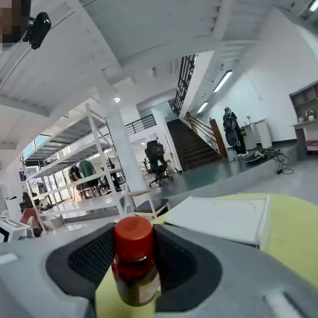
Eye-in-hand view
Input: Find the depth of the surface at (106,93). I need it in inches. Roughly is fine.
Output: 73 in
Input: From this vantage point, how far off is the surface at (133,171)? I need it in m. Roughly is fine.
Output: 1.85 m
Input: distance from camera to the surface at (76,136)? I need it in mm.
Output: 1855 mm
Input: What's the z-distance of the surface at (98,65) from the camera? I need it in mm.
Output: 1661 mm
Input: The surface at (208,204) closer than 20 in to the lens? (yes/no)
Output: Yes
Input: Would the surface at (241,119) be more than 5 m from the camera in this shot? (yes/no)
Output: No
